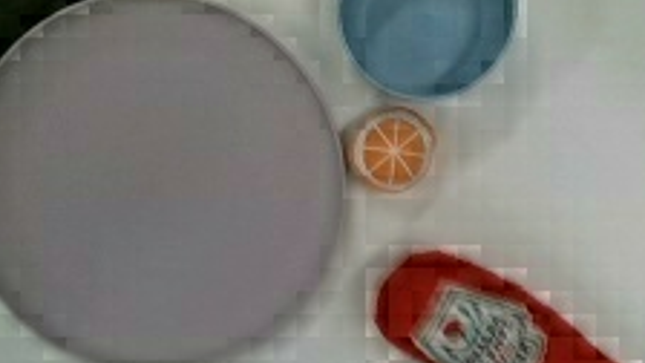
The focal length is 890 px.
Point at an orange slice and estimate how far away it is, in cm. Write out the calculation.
Pixel: (393, 142)
Endpoints: (369, 183), (415, 114)
Size in the image = √((415 − 369)² + (183 − 114)²) = 83 px
True size ≈ 5.3 cm
Depth = focal length × true size ÷ size in the image = 890 × 5.3 ÷ 83 = 56.8 cm
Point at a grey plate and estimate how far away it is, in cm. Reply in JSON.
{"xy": [154, 162], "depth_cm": 55.2}
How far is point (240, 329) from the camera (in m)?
0.57
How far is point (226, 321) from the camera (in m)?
0.57
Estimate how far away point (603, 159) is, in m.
0.59
